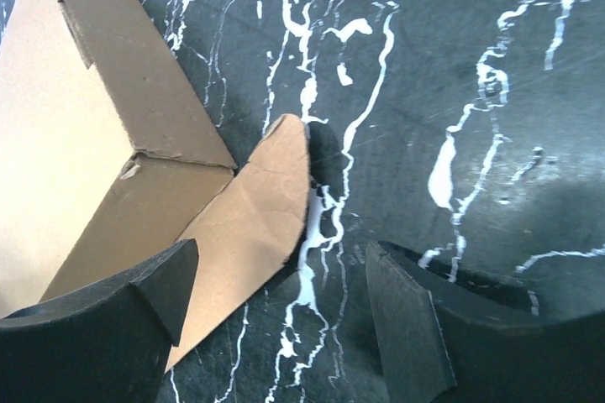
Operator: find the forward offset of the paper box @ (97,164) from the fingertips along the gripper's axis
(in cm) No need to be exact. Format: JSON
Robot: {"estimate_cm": 4}
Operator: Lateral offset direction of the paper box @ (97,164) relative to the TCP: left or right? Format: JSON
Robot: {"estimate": "left"}
